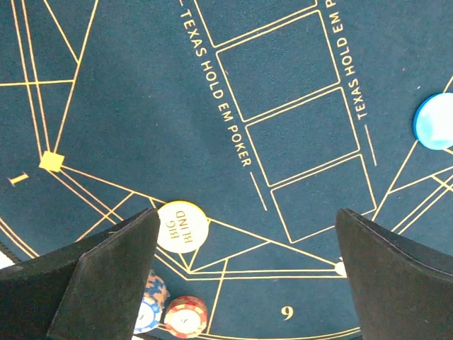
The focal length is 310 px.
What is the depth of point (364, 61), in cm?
25.2
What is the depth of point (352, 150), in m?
0.27
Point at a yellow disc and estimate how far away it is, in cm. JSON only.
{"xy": [184, 219], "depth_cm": 27.2}
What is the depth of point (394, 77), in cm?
25.8
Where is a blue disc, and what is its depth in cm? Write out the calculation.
Position in the image: (442, 117)
Opposite edges: (441, 93), (441, 149)
Apparent span = 149 − 93 = 56 px
Actual span ≈ 4.9 cm
Depth = focal length × actual span / apparent span = 310 × 4.9 / 56 = 27.1 cm
